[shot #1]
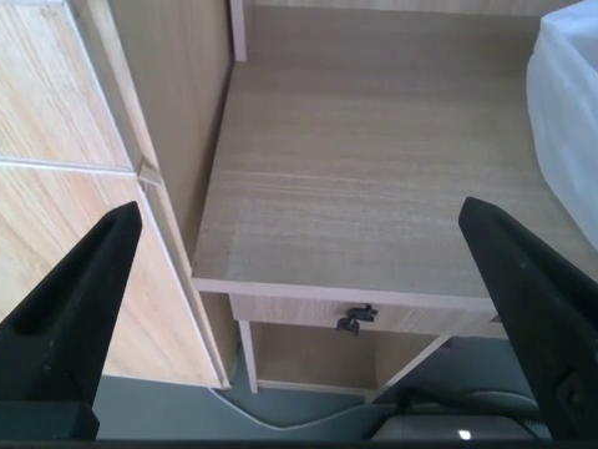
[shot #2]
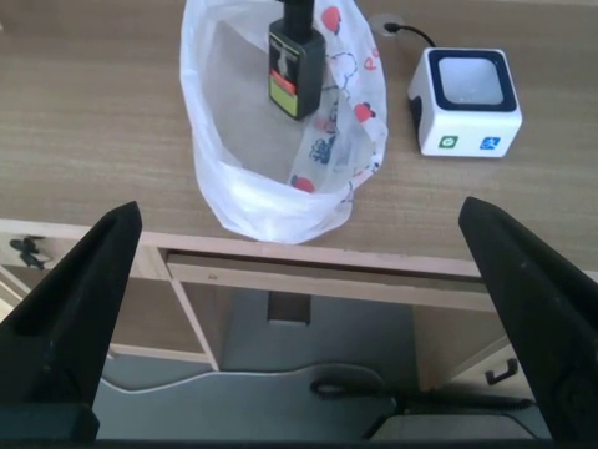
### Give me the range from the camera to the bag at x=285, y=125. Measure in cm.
49.2 centimeters.

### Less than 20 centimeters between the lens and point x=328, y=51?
No.

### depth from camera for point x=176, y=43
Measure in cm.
57.7 centimeters.

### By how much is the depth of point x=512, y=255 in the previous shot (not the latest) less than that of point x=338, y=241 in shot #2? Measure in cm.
30.0 centimeters.

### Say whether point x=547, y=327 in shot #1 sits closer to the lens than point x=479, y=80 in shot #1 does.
Yes.

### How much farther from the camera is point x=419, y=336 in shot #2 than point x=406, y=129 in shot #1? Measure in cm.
56.8 centimeters.

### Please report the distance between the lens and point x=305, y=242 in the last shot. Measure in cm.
40.0 centimeters.

